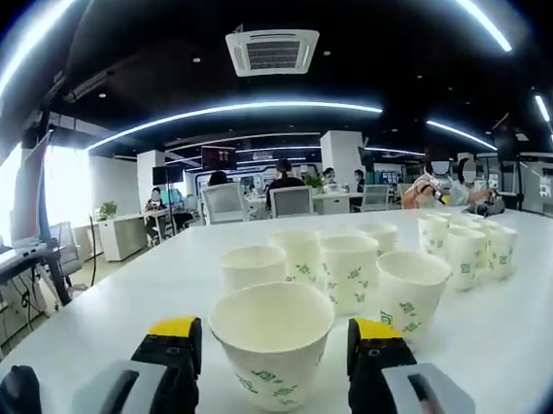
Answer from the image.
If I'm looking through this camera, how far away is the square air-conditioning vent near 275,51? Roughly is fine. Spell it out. One hundred eighty-five centimetres.
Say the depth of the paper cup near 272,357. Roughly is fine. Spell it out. Seven centimetres.
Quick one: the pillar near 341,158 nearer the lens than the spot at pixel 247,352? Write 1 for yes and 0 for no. 0
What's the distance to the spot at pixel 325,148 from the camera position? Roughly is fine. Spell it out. Five hundred eighty-eight centimetres.
